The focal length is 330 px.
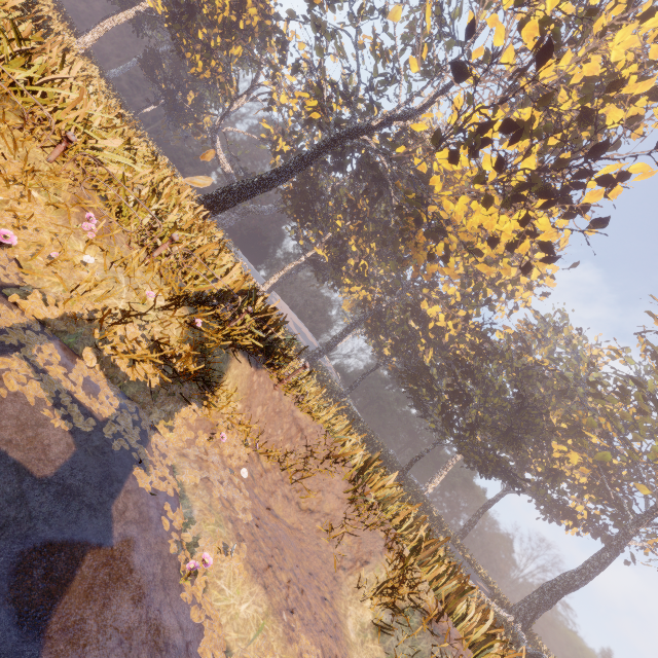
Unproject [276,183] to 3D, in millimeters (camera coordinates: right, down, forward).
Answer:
(-2925, -8035, 18172)

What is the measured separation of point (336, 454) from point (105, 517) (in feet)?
20.2

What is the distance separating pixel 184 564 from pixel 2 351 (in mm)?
2968

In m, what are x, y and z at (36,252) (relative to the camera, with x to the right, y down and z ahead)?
(-4.15, -1.09, 4.67)

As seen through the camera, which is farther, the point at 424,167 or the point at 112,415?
the point at 424,167

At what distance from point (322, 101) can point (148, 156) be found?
51.9ft

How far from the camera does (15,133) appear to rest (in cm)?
504

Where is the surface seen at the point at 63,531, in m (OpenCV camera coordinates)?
(-2.18, 1.66, 2.70)

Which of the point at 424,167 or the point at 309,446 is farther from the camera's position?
the point at 424,167

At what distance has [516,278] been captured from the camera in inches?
1563

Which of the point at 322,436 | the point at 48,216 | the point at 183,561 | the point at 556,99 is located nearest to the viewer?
the point at 183,561

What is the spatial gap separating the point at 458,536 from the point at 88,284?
4796 centimetres

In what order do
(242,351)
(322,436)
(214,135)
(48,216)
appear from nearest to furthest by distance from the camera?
(48,216) < (242,351) < (322,436) < (214,135)

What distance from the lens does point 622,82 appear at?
13320 millimetres

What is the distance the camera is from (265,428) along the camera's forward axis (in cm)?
773

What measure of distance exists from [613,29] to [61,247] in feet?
87.0

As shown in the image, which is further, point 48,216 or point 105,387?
point 48,216

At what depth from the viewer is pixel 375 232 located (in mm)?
38250

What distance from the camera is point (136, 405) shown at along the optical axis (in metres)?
4.87

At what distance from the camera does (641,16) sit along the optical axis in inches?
630

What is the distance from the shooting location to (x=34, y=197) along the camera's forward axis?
4848 mm

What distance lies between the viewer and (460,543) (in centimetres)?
3803

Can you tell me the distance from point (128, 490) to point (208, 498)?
129cm
